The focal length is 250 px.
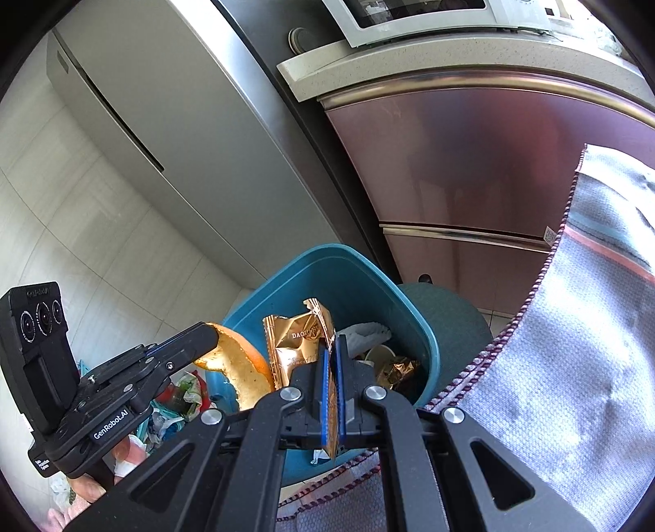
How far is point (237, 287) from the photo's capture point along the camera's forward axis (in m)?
1.428

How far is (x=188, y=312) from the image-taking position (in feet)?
3.980

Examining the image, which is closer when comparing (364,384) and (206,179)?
(364,384)

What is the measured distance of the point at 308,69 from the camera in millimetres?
336

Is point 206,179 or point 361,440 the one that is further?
point 206,179

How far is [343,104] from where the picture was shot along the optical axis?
0.340 m

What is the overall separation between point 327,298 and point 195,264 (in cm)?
116.0

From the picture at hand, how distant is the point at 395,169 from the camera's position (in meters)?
0.422

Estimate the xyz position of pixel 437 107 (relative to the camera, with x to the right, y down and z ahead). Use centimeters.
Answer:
(15.6, -25.5, 27.3)

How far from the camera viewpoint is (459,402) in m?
0.083

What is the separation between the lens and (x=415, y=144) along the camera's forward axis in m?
0.352

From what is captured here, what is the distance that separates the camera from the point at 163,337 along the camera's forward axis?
110.3 centimetres

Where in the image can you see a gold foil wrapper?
(297,340)

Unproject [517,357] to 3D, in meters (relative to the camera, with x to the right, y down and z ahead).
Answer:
(0.077, 0.030, 0.078)

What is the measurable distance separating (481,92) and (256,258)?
2.765 feet

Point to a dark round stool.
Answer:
(450, 323)

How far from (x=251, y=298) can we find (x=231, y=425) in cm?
20.2

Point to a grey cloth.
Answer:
(573, 348)

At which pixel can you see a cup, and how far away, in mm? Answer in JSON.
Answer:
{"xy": [379, 354], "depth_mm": 281}

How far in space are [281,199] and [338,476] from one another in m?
0.502

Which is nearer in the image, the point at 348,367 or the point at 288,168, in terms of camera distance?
the point at 348,367
